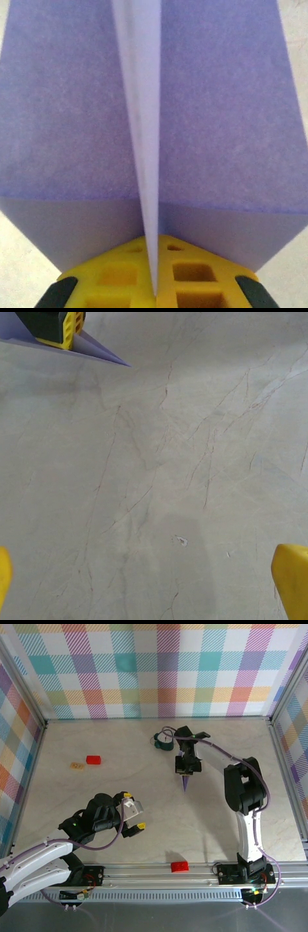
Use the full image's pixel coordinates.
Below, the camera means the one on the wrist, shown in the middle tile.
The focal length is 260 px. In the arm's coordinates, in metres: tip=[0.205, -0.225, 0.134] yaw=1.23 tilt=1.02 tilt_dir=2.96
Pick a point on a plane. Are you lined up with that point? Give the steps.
Plane: at (96, 350)
Where the gripper would land if it went straight down: (179, 589)
Offset right in the picture ~ -0.070 m
Offset up in the picture ~ 0.250 m
Picture right, in the arm's axes = (cos(yaw), sin(yaw)) = (cos(1.23), sin(1.23)) = (0.334, 0.942)
Picture up, in the arm's axes = (-sin(yaw), cos(yaw)) = (-0.942, 0.334)
Move = offset right * picture right + offset up * picture up = -0.070 * (0.334, 0.942) + 0.250 * (-0.942, 0.334) = (-0.259, 0.018) m
Target = tip + move = (0.205, -0.225) + (-0.259, 0.018) = (-0.054, -0.207) m
Distance to move = sqrt((-0.259)**2 + 0.018**2) = 0.260 m
Lined up (within 0.02 m)? 0.260 >= 0.02, so no
